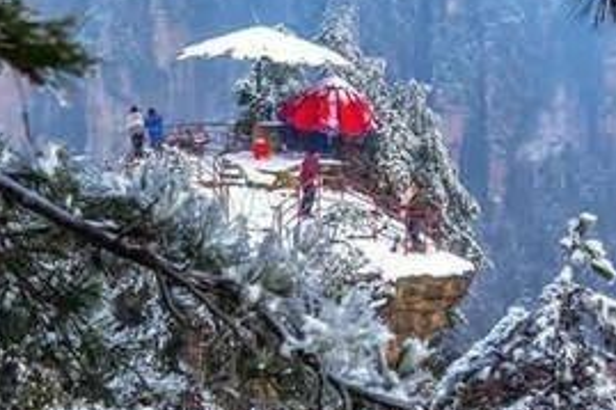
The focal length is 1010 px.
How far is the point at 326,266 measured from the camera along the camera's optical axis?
120cm

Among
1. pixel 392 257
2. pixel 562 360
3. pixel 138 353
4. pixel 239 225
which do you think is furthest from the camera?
pixel 392 257

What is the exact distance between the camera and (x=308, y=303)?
1154mm

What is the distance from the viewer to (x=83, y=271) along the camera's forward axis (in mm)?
1349

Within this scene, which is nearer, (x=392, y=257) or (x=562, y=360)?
(x=562, y=360)

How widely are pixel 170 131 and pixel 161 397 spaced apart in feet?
36.3

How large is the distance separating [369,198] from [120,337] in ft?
25.7

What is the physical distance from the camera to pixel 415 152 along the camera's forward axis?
1183cm

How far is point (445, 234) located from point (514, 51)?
15023 mm

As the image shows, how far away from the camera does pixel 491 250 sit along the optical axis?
72.8 feet

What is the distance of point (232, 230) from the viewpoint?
118 cm

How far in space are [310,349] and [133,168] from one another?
0.34 m

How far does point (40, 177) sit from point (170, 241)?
174 mm

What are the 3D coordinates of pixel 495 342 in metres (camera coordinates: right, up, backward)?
(0.57, -0.42, -3.09)

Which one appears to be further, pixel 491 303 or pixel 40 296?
pixel 491 303

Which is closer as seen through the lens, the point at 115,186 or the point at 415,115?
the point at 115,186

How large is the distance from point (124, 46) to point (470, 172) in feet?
27.5

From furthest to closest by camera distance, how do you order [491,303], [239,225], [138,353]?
[491,303] → [138,353] → [239,225]

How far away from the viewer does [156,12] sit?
76.1 feet

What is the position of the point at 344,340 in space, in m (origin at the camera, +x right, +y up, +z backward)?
(0.04, -0.14, -1.08)

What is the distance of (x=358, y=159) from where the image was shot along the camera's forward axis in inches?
417

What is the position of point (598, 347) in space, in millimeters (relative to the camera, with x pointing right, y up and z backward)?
(834, -408, -2917)

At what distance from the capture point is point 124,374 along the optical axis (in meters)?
1.51
